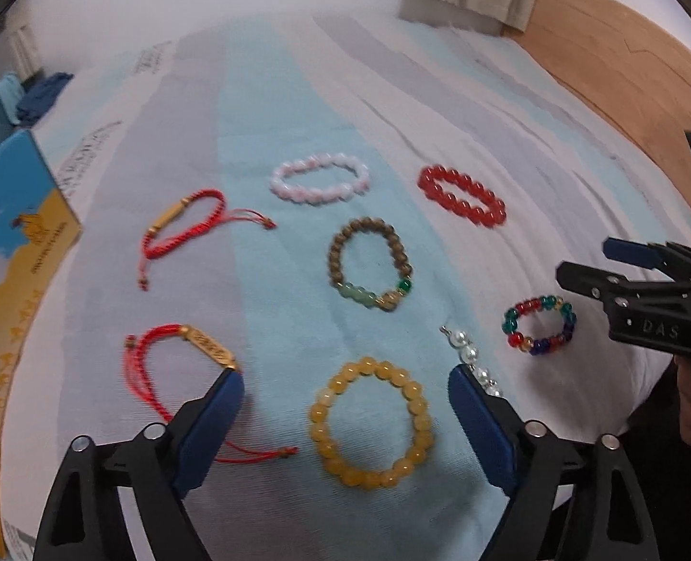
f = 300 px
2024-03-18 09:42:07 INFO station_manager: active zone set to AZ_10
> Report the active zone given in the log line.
AZ_10
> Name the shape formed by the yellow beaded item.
A round ring
> Relative to the camera, is the gold plate at (x=209, y=347) farther off than the gold tube at (x=170, y=213)? (Y/N)
N
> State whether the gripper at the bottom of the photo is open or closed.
Open
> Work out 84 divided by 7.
12
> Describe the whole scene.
Several bracelets, some beaded and some made of red cord with gold pieces, are spread out on a striped cloth in pale blue, grey and white. Black gripper jaws with dark blue pads reach in from the bottom, and another black gripper part is visible on the right. Part of a blue and yellow printed item shows at the left edge.
